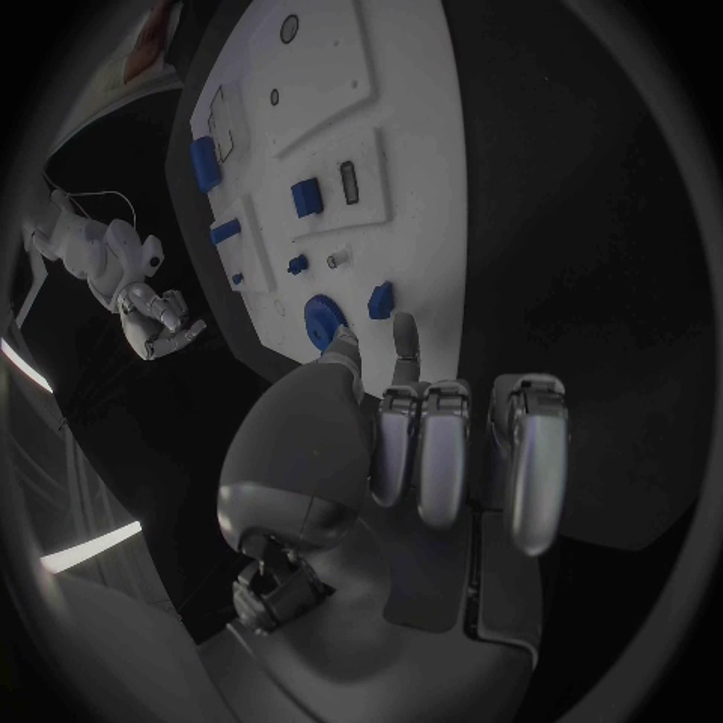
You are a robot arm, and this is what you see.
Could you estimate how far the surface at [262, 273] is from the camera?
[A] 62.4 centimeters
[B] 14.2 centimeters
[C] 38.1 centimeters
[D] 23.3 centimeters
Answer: [D] 23.3 centimeters
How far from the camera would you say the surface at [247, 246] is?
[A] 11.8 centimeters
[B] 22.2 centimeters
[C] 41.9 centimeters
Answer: [B] 22.2 centimeters
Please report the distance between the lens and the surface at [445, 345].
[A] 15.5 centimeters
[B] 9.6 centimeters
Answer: [A] 15.5 centimeters
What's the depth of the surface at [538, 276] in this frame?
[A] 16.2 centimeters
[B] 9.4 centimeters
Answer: [B] 9.4 centimeters
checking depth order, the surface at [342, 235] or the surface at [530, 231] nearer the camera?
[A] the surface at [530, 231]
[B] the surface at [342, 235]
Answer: [A] the surface at [530, 231]
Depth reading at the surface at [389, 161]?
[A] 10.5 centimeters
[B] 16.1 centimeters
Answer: [A] 10.5 centimeters
